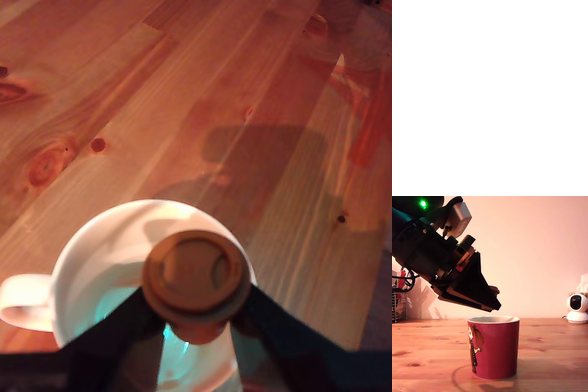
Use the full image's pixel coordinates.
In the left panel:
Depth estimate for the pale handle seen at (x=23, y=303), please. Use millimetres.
approximately 147 millimetres
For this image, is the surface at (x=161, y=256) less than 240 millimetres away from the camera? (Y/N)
Y
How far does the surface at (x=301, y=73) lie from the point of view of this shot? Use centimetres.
approximately 36.1 centimetres
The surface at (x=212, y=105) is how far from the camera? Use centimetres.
approximately 31.9 centimetres
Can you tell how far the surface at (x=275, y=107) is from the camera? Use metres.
approximately 0.330 metres
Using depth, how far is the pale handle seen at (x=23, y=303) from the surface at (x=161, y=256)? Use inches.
approximately 3.1 inches
